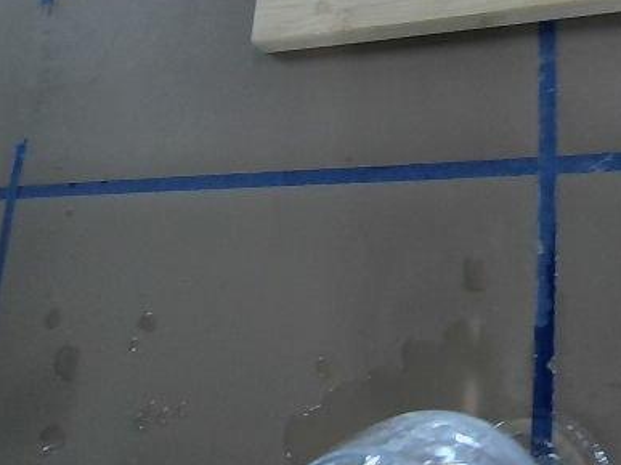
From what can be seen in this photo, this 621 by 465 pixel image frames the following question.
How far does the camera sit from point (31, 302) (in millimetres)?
531

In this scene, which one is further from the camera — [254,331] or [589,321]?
[254,331]

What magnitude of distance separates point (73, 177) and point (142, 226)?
7.5 centimetres

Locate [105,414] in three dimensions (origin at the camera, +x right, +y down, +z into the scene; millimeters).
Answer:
(-126, 113, 485)

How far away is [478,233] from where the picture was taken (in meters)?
0.40

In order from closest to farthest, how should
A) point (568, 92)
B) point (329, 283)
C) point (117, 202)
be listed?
1. point (568, 92)
2. point (329, 283)
3. point (117, 202)

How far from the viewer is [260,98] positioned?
47.6 centimetres

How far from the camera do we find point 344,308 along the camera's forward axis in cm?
42.5

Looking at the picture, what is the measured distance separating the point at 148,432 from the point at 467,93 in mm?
278

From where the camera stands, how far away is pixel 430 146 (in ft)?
1.37

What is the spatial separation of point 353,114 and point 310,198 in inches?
2.24

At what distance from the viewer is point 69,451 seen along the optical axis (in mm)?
492

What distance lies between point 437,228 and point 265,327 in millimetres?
118

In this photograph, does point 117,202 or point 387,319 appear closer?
point 387,319

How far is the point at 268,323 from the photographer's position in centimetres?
44.5

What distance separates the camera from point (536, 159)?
1.277ft

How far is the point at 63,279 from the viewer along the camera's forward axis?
0.52 metres

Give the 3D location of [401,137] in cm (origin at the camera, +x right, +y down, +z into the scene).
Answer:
(5.3, -5.6, 42.8)

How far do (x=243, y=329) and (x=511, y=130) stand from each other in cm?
19.5

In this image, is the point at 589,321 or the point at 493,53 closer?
the point at 589,321

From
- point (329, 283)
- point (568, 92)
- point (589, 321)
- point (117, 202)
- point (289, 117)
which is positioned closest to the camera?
point (589, 321)

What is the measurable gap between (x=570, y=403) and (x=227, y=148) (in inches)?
10.16

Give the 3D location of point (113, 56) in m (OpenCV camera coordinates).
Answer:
(-0.141, -0.126, 0.541)
